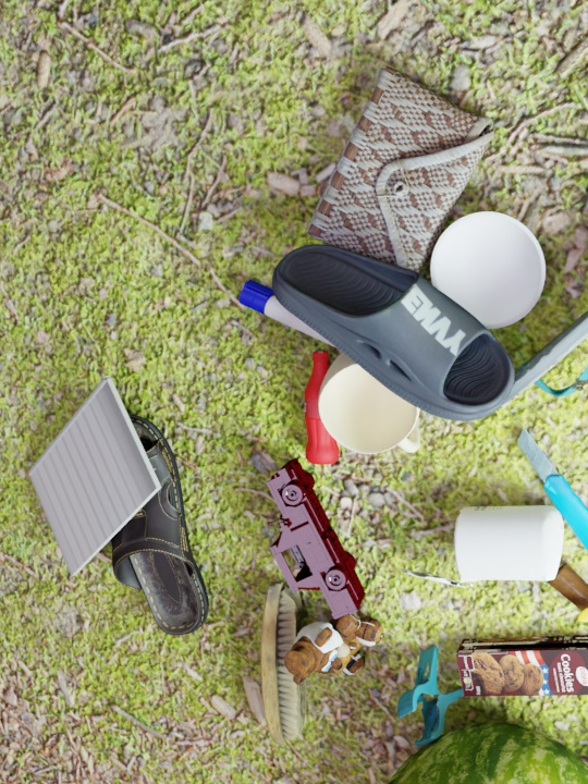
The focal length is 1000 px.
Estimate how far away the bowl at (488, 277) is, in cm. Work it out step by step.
Edge pixels: (445, 228), (537, 302)
Real size across the view ~ 11.3 cm
Apparent size = sqrt((537 - 445)**2 + (302 - 228)**2) = 118 px
Depth = focal length * real size / apparent size = 1000 * 11.3 / 118 = 95.8 cm
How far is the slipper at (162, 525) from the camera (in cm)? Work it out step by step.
Edge pixels: (132, 415), (182, 634)
Real size across the view ~ 25.5 cm
Apparent size = sqrt((182 - 132)**2 + (634 - 415)**2) = 225 px
Depth = focal length * real size / apparent size = 1000 * 25.5 / 225 = 113.3 cm
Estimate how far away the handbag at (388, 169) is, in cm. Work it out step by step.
Edge pixels: (439, 96), (360, 254)
Real size across the view ~ 17.1 cm
Apparent size = sqrt((439 - 360)**2 + (254 - 96)**2) = 177 px
Depth = focal length * real size / apparent size = 1000 * 17.1 / 177 = 96.6 cm
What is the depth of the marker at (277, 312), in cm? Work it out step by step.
Edge pixels: (237, 297), (329, 343)
Real size across the view ~ 10.7 cm
Apparent size = sqrt((329 - 237)**2 + (343 - 297)**2) = 103 px
Depth = focal length * real size / apparent size = 1000 * 10.7 / 103 = 103.9 cm
